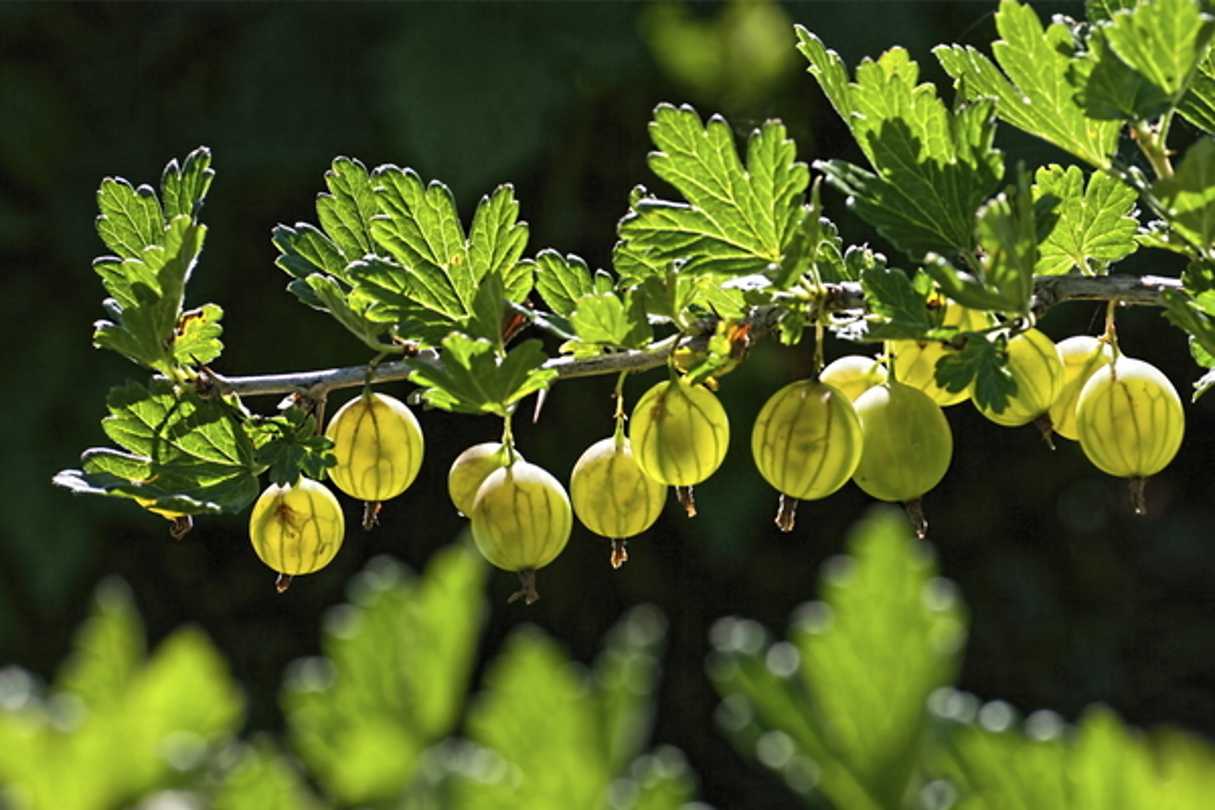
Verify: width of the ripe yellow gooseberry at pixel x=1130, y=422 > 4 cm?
no

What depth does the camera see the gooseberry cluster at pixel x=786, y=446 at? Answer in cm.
around 34.3 cm

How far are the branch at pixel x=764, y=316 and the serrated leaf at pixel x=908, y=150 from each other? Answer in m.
around 0.038 m

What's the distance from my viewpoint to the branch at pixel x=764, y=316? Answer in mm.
around 350 mm

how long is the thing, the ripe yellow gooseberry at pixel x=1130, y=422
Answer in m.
around 0.026 m

